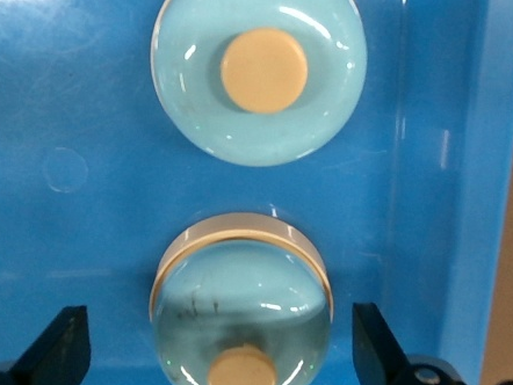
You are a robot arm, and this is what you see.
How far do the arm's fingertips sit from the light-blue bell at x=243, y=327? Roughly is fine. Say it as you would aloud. four centimetres
